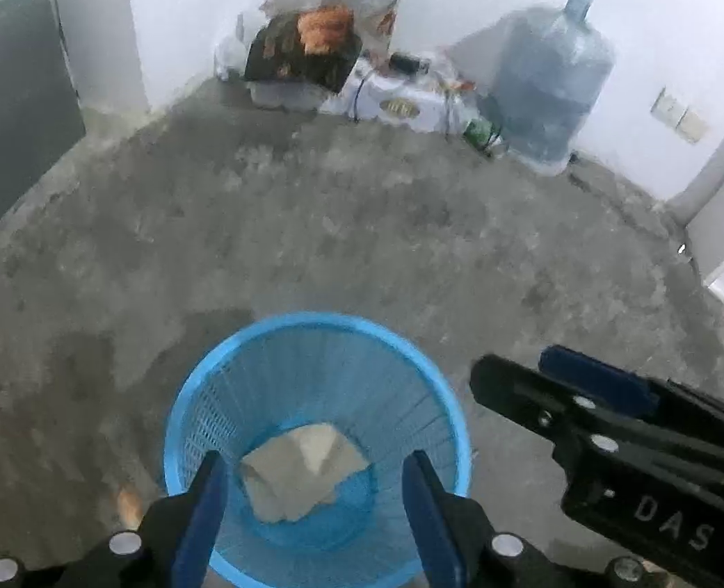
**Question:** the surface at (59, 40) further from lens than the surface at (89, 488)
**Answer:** yes

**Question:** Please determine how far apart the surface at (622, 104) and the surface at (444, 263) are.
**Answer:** 31.4 in

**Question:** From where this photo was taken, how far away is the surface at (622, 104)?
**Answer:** 37.5 in

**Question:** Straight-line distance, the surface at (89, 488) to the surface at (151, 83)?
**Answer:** 34.0 in

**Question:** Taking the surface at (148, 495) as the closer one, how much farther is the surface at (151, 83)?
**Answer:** 15.0 in

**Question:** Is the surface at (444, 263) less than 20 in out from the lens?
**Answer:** no

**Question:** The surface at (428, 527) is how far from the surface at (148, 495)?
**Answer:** 19.6 in

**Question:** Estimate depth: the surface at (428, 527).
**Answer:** 3.4 in

